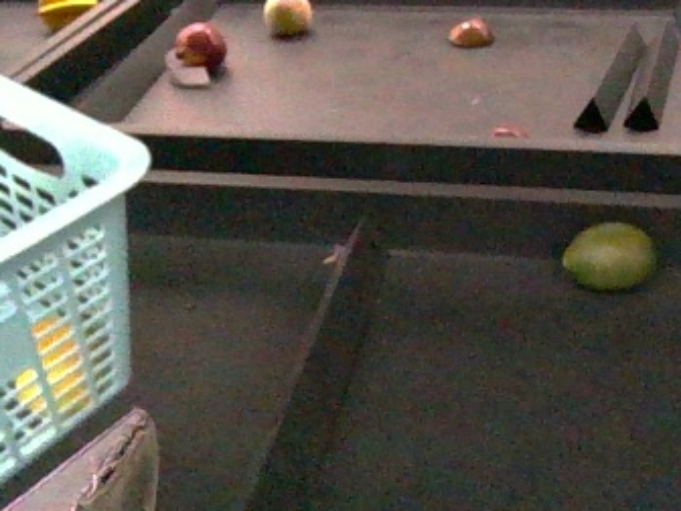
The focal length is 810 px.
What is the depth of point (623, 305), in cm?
80.4
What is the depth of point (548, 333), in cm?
77.1
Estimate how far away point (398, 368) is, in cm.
73.8
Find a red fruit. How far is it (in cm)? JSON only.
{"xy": [199, 43], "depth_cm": 124.7}
